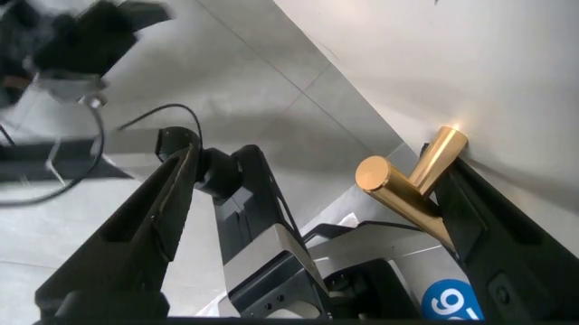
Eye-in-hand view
Question: Checking: how far is point column 445, row 299 from point column 152, row 110? Give it in centimeters. No need to be exact. Tell me briefly.
Answer: About 63 centimeters, straight-line.

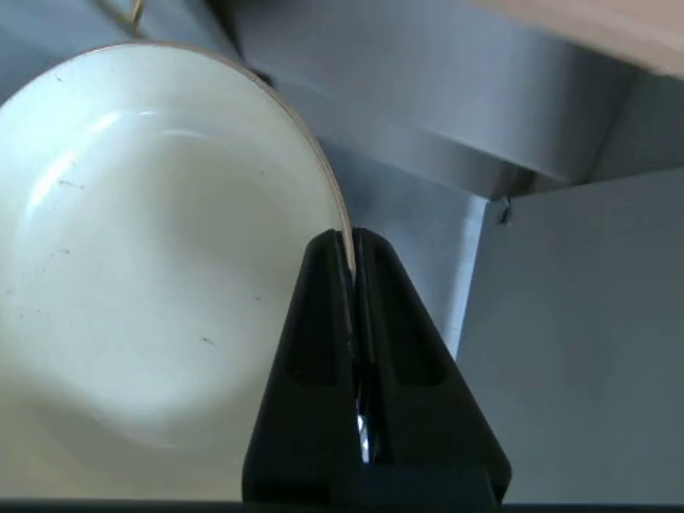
Question: Checking: how far is point column 479, row 56 from point column 33, row 252? Give it in centimeters. No need to be exact. Tell me briefly.
Answer: About 47 centimeters, straight-line.

